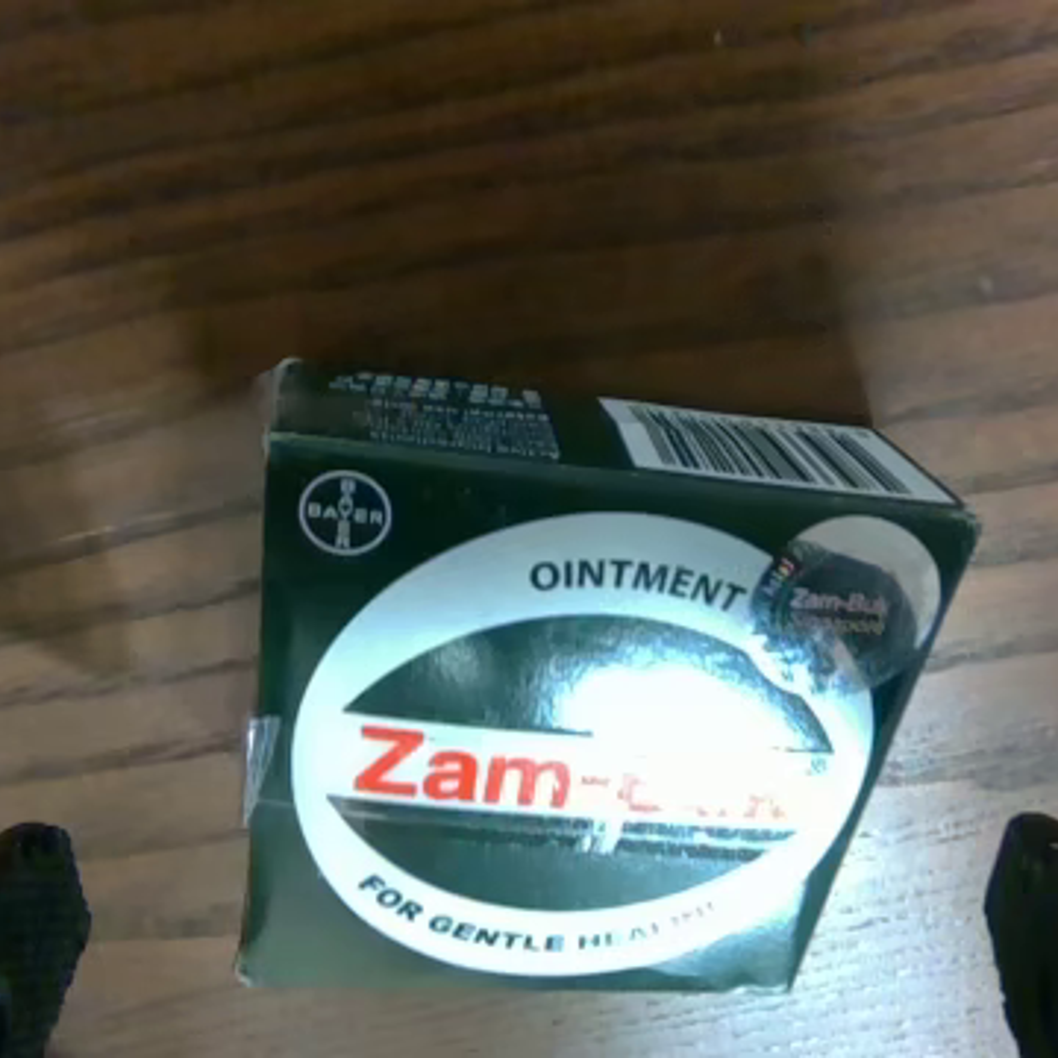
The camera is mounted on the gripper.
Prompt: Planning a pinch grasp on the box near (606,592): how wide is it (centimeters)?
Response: 5.8

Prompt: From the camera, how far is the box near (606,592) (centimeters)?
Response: 8.1

